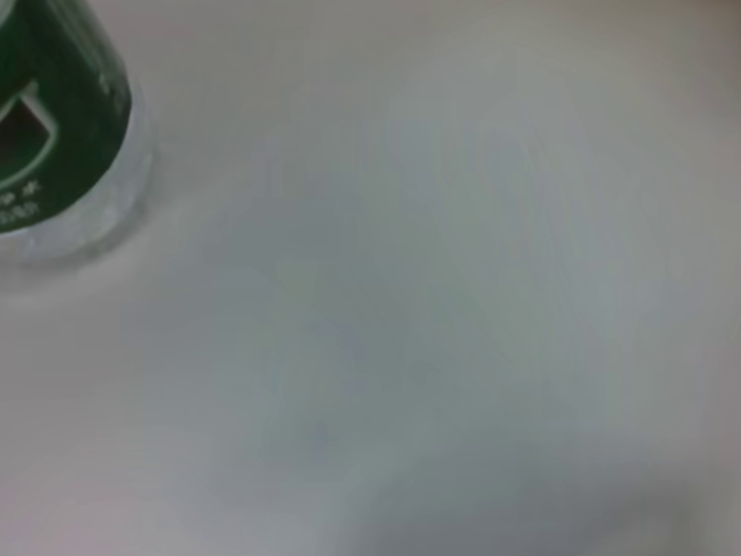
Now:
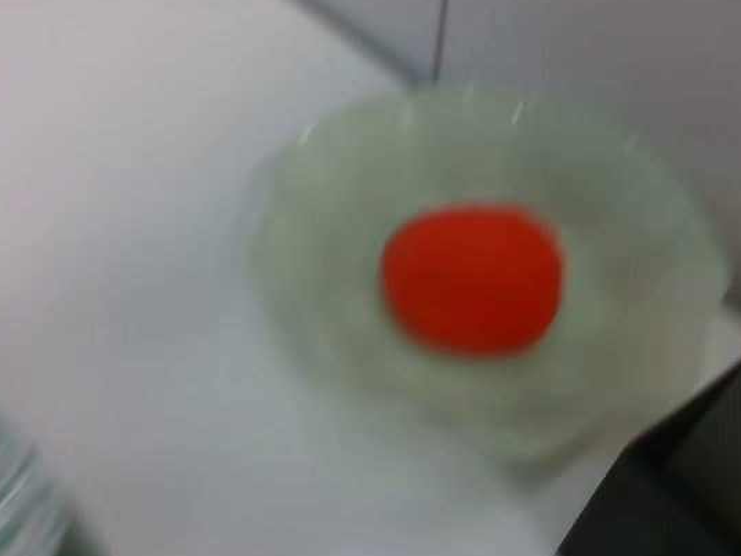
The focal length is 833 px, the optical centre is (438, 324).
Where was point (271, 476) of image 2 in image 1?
[400, 30]
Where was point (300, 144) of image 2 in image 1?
out of view
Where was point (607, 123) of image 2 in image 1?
out of view
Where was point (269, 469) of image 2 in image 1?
[399, 19]
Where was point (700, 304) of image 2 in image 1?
out of view
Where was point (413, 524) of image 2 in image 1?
[615, 135]
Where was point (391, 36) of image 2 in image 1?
out of view
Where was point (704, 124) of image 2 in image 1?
out of view
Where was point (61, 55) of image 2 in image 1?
out of view
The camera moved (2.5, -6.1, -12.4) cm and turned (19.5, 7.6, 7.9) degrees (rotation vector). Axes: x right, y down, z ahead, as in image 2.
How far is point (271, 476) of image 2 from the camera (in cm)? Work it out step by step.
Match in image 1: (400, 30)
Lens distortion: small
Without the rotation = (400, 30) rotated by (-19.5, -7.6, -7.9) degrees = (273, 337)
Disparity in y = 337 - 476 = -139 px
Pixels from centre = 337 - 324 = 13 px
Depth = (focal length * move down - pixels from centre * move ahead) / disparity = (833 * (-6.1) - 13 * (-12.4)) / (-139) = (-5081.3 - (-161.2)) / (-139) = -4920.1 / (-139) = 35.4 cm
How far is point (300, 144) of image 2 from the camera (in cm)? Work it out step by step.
Match in image 1: out of view, so can't triangulate
Depth ~ 40.6 cm
